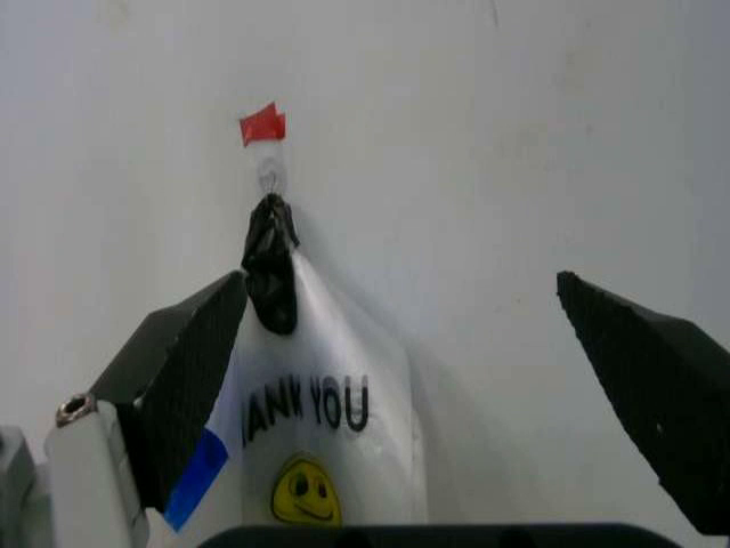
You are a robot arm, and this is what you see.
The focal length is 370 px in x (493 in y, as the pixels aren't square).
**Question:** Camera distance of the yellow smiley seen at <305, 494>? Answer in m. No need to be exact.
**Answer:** 0.42

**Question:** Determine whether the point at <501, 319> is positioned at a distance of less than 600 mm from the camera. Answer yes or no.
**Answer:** yes

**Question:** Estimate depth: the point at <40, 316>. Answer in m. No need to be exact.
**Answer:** 0.59

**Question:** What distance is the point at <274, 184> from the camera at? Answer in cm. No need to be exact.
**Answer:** 44

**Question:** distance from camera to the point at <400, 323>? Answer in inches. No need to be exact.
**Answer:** 16

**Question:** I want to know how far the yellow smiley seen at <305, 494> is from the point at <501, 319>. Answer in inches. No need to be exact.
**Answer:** 10

